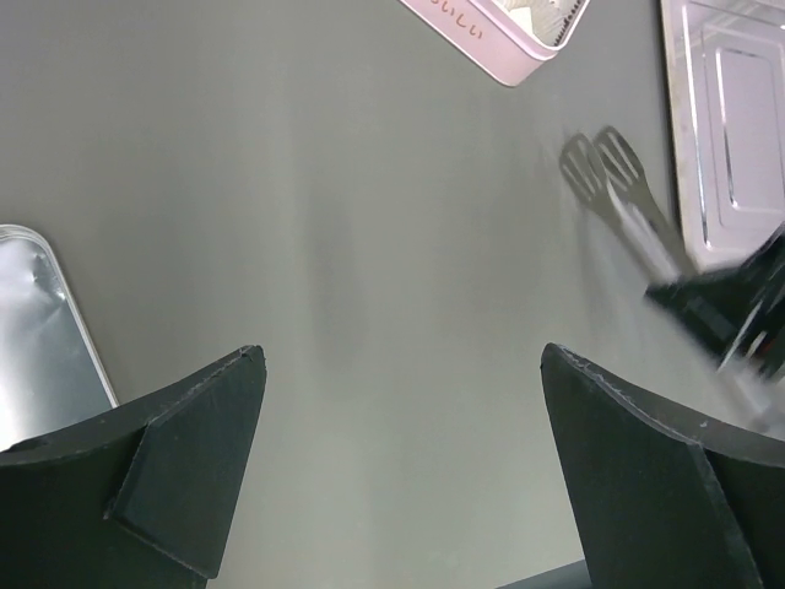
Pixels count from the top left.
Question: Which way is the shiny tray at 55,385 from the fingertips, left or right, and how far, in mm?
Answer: left: 200mm

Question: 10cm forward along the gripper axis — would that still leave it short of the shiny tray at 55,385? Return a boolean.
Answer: false

